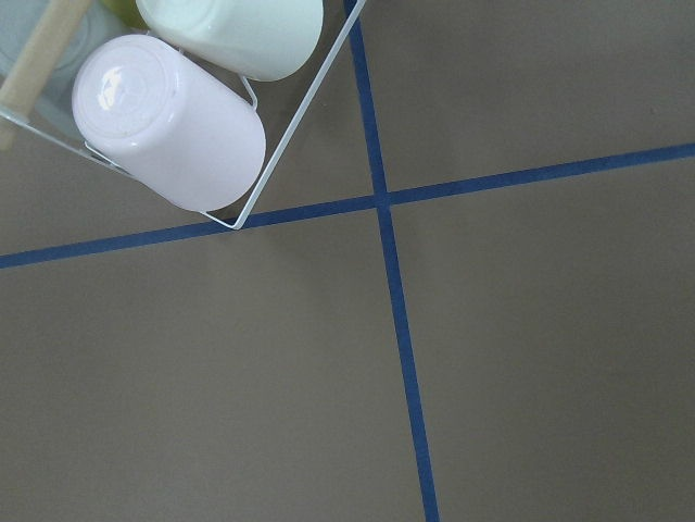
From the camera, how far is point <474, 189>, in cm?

Approx. 37.4 cm.

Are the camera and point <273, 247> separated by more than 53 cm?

Nope.

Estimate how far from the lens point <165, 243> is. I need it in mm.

Approx. 387 mm.

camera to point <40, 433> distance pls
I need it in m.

Approx. 0.387 m.

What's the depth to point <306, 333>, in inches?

Approx. 14.9 in.

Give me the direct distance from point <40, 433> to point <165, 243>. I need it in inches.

Approx. 6.9 in.

